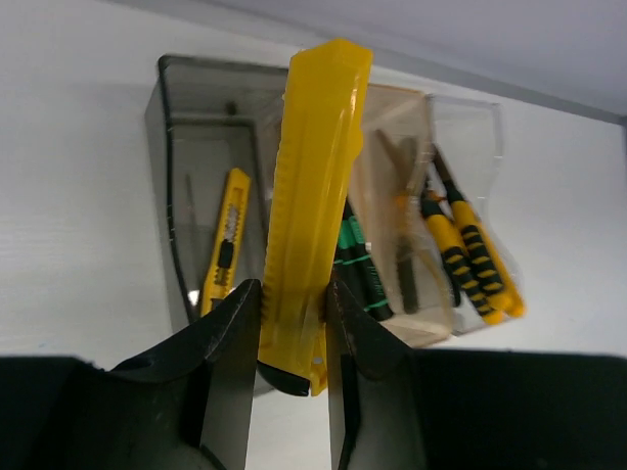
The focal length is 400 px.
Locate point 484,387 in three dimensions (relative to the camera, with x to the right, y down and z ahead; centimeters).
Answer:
(1.4, 1.2, 3.2)

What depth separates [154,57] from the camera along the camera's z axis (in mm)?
234

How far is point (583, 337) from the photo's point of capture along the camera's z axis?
45.9 centimetres

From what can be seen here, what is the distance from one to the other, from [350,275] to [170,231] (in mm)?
121

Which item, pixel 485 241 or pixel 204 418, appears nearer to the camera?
pixel 204 418

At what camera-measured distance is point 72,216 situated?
205 millimetres

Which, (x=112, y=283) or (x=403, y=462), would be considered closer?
(x=403, y=462)

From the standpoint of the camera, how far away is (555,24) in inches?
12.61

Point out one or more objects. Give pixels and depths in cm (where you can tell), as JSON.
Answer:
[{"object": "smoky grey bin", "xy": [203, 155], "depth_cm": 24.4}, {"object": "clear bin", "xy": [468, 186]}, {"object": "yellow utility knife", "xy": [312, 196], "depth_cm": 12.6}, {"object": "orange-tinted bin", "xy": [397, 227], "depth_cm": 29.1}]

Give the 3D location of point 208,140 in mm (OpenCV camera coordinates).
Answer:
(-65, -58, 246)

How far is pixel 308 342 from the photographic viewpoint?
0.14 metres

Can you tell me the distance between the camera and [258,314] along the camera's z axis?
13.7 cm

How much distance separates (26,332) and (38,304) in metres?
0.01

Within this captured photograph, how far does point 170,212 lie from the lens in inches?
9.02

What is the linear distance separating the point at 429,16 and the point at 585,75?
22.7 cm

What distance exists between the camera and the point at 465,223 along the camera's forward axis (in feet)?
0.92

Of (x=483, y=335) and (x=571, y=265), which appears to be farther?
(x=571, y=265)

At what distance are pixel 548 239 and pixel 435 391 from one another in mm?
474
